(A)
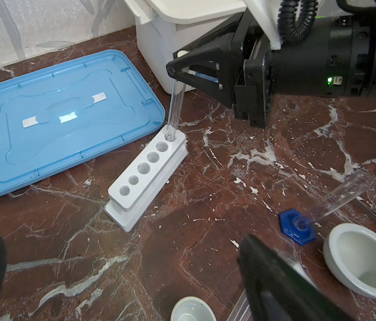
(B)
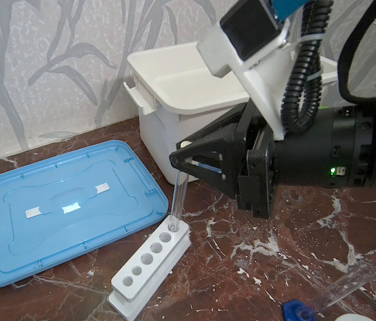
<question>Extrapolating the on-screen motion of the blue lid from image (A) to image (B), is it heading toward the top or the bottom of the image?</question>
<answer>The bottom.</answer>
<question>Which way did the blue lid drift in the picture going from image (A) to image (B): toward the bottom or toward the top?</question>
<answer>Toward the bottom.</answer>
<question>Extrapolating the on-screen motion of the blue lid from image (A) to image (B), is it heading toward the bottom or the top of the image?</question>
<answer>The bottom.</answer>
